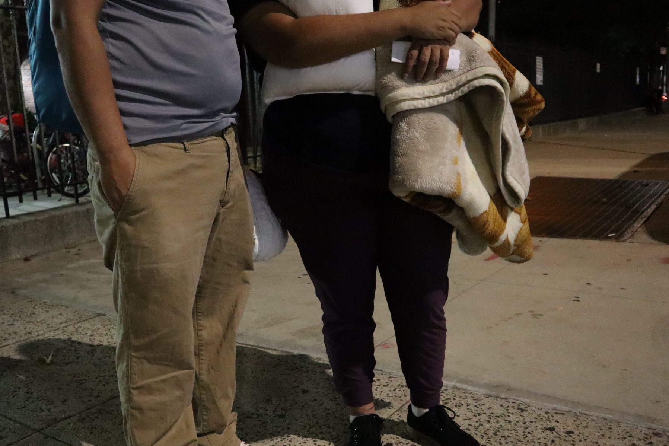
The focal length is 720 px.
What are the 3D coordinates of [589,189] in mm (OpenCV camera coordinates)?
(2870, -374, 8438)

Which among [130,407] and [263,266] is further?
[263,266]

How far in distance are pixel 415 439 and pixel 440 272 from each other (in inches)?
26.2

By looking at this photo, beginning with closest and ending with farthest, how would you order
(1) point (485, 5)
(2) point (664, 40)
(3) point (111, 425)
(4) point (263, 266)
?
(3) point (111, 425), (4) point (263, 266), (1) point (485, 5), (2) point (664, 40)

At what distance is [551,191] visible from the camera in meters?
8.33

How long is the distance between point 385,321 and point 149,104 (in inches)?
90.6

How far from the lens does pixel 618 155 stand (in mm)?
12436

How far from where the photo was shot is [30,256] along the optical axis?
555 cm

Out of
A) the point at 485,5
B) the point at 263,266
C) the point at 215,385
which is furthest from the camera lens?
the point at 485,5

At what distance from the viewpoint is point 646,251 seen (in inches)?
207

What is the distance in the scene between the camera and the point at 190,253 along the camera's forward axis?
1965 millimetres

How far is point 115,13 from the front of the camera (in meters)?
1.83

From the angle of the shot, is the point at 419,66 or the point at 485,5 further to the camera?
the point at 485,5

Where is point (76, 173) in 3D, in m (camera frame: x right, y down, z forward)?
(-2.31, -0.45, 6.33)

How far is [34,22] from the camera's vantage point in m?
1.91

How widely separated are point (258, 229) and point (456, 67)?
774mm

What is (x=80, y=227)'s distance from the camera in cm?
596

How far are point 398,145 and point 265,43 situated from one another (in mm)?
490

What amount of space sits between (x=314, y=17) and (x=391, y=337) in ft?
6.55

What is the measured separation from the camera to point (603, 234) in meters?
5.85

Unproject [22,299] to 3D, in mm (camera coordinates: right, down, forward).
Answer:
(-1965, 482, 4402)

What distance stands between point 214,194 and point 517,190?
924mm

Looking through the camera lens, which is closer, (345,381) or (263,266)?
(345,381)
